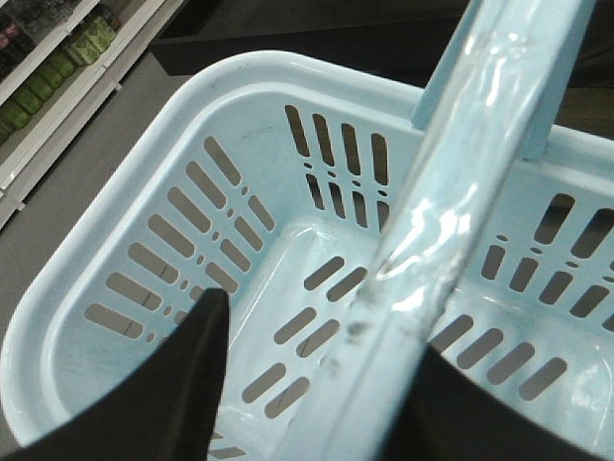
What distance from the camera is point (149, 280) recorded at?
0.863 feet

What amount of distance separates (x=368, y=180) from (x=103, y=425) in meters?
0.217

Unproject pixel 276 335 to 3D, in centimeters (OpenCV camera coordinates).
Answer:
(-2.1, 7.2, 34.1)

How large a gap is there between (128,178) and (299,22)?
1043 mm

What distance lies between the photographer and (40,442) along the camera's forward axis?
0.067 m

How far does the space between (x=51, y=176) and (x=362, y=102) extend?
9.342ft

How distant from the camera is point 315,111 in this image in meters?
0.235

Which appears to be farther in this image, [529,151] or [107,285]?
[107,285]

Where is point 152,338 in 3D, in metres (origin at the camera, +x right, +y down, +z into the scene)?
(-0.090, 0.063, 0.287)

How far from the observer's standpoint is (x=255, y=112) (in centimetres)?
25.2

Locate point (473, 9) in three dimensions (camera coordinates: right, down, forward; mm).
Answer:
(36, -48, 106)

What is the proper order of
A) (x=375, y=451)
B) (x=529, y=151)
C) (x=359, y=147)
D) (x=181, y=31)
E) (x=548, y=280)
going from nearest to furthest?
(x=375, y=451), (x=529, y=151), (x=359, y=147), (x=548, y=280), (x=181, y=31)

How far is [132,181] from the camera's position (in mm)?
233

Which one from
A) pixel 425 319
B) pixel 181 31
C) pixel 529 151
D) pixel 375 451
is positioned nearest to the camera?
pixel 375 451

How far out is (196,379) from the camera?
8.2 cm

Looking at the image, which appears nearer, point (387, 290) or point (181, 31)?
point (387, 290)

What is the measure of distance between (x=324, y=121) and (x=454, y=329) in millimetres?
158

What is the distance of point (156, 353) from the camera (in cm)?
8.9

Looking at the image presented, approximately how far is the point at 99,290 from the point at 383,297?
187 mm

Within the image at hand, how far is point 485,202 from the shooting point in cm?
9.2

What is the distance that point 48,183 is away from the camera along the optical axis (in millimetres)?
2636
